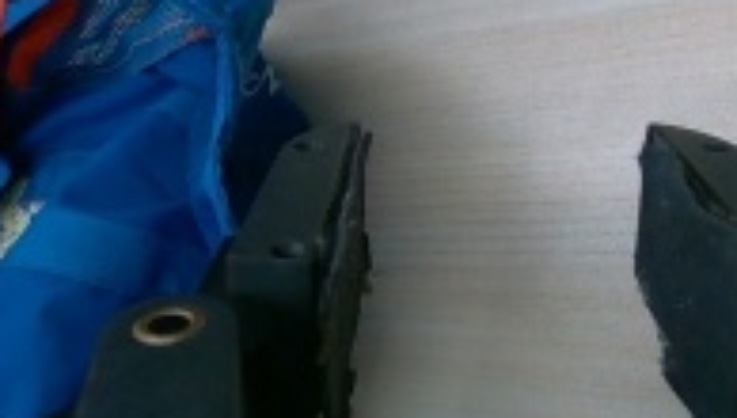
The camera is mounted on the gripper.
distance from the cap @ 66,153 to point 39,245 is roughly 1.6 centimeters
Measured from the camera, point 495,131 sits behind point 150,264 by 4.7 centimeters.
Point 632,62 lies at roughly 14.7 centimeters from the camera.
